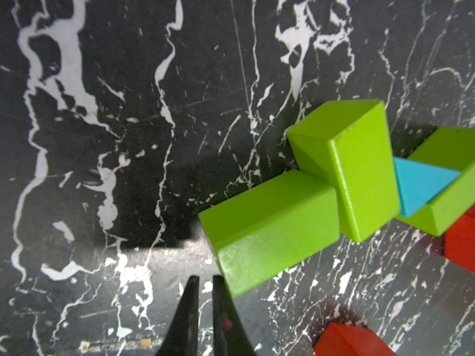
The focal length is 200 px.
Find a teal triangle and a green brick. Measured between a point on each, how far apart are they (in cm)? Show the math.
Teal triangle: pixel (421, 188), depth ≈ 10.0 cm
Green brick: pixel (270, 228), depth ≈ 8.3 cm
Offset in the image plane ≈ 8.3 cm
Depth offset = 10.0 - 8.3 = 1.7 cm
Total distance = sqrt(offset in the image plane^2 + depth offset^2) = sqrt(8.3^2 + 1.7^2) = 8.5 cm
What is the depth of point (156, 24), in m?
0.076
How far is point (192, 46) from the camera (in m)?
0.081
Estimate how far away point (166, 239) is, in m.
0.103
